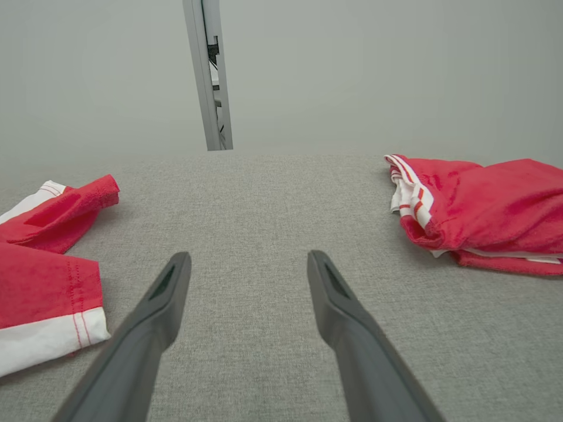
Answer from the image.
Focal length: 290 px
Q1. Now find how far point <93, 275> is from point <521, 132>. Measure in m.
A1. 1.00 meters

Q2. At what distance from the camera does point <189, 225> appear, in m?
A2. 0.26 meters

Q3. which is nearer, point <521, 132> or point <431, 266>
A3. point <431, 266>

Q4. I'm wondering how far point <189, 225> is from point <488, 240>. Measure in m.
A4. 0.23 meters

